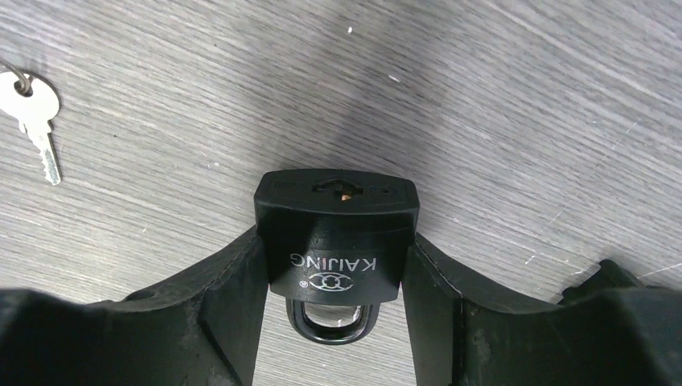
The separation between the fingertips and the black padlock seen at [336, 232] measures 32mm.
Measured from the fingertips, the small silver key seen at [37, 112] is 121mm away.
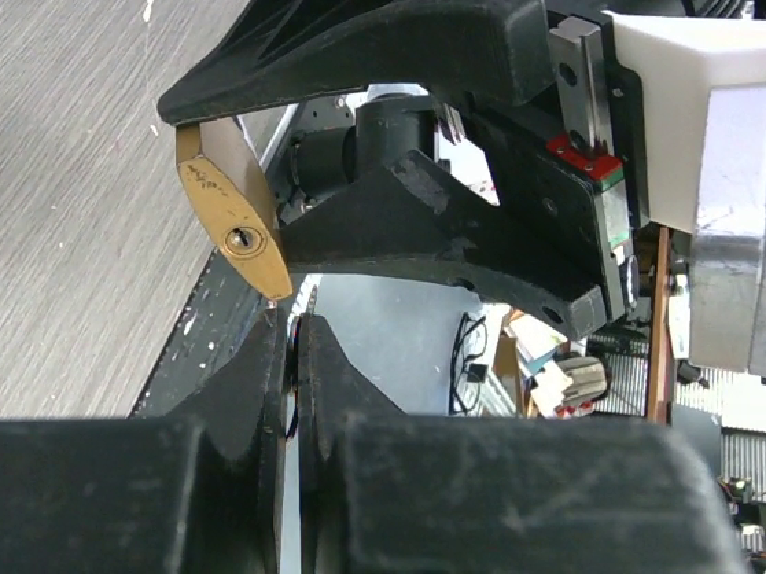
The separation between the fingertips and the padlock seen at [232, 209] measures 50mm.
